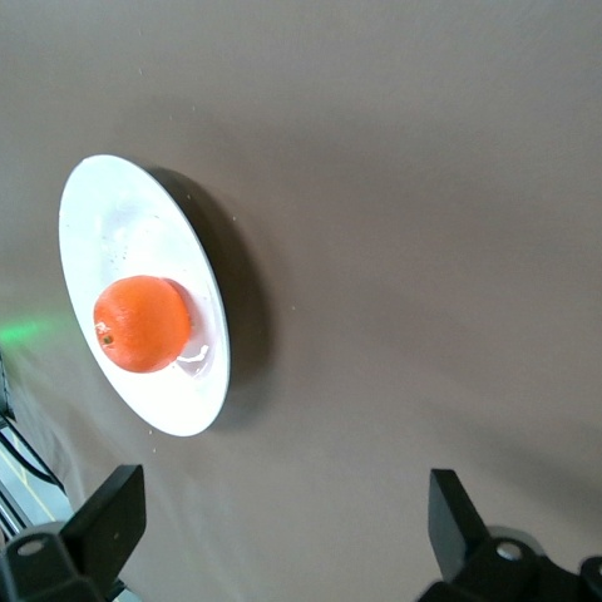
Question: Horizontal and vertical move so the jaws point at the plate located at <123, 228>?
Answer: 14.5 centimeters to the left, then 9.2 centimeters up.

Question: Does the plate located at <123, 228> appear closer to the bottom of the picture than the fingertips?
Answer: No.

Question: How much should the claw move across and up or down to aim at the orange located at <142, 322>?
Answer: 11.2 centimeters to the left, then 2.6 centimeters up.

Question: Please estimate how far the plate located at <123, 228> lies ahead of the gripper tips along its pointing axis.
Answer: ~23.4 centimeters.

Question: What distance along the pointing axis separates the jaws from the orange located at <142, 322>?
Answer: ~17.6 centimeters.

